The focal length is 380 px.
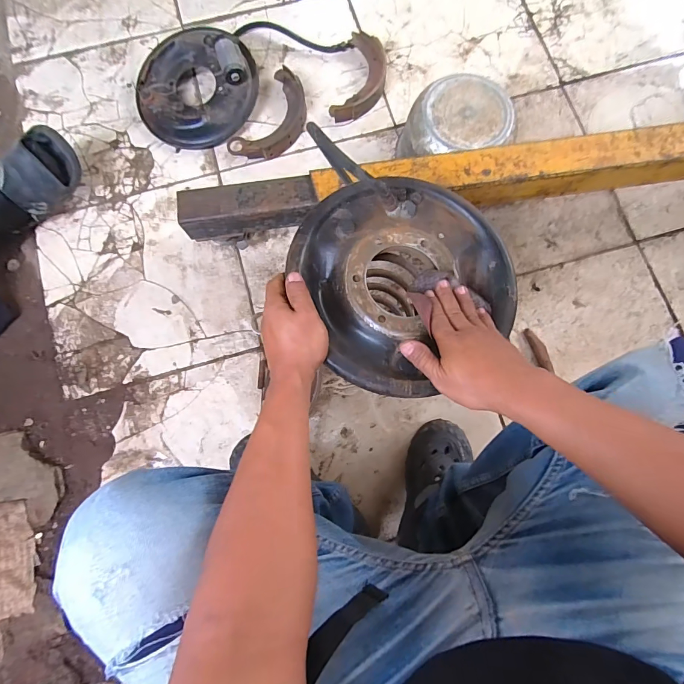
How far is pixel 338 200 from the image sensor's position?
457 mm

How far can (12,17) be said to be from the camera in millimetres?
869

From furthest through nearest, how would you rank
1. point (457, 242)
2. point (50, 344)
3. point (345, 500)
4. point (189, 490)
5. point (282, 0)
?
point (282, 0) → point (50, 344) → point (345, 500) → point (457, 242) → point (189, 490)

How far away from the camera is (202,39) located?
80.7 centimetres

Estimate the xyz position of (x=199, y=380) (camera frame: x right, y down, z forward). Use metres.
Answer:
(-0.278, 0.076, 0.735)

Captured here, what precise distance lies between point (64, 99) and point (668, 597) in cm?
128.6

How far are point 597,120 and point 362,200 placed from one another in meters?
0.713

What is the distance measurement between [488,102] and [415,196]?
39.5 cm

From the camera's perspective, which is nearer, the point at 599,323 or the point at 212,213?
the point at 212,213

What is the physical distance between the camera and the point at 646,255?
0.787 meters

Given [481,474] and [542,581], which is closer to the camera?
[542,581]

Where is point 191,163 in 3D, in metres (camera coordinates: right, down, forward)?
(-0.328, -0.388, 0.819)

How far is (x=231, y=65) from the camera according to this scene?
0.762 m

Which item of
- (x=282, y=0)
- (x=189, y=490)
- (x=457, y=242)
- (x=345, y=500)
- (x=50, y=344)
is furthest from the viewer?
(x=282, y=0)

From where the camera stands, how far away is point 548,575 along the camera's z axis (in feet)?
1.091

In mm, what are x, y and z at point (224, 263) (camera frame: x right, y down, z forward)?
(-241, -162, 778)

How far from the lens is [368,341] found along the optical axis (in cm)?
44.0

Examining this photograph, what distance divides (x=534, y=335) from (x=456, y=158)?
14.45 inches

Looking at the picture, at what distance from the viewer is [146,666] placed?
260 millimetres

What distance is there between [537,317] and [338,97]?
2.128ft

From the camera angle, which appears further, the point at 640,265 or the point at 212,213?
the point at 640,265

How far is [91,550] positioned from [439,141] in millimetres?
754

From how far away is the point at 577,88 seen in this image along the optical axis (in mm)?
850
